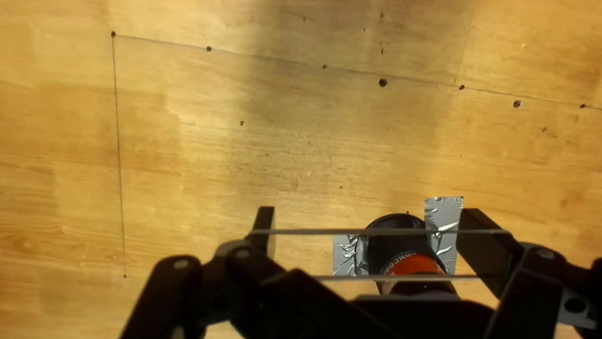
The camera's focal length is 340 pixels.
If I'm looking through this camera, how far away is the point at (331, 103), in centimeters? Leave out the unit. 39.9
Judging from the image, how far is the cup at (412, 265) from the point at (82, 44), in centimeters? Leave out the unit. 42.6
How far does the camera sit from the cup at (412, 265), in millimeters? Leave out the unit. 365
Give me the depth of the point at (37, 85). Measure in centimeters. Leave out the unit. 38.8
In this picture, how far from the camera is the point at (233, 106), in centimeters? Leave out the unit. 39.8
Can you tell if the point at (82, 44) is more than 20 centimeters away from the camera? Yes
